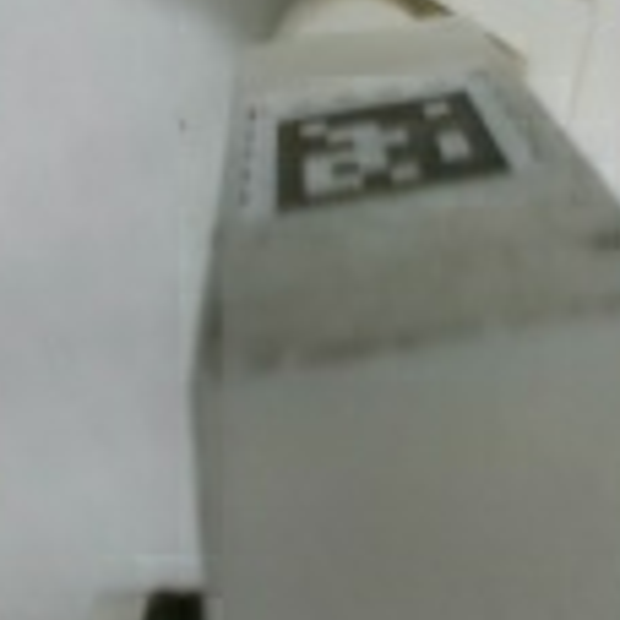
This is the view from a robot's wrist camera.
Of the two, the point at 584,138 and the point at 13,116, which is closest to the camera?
the point at 584,138
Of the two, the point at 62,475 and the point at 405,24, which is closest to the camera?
the point at 405,24
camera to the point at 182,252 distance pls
~0.150 m
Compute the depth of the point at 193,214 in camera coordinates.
~0.149 m
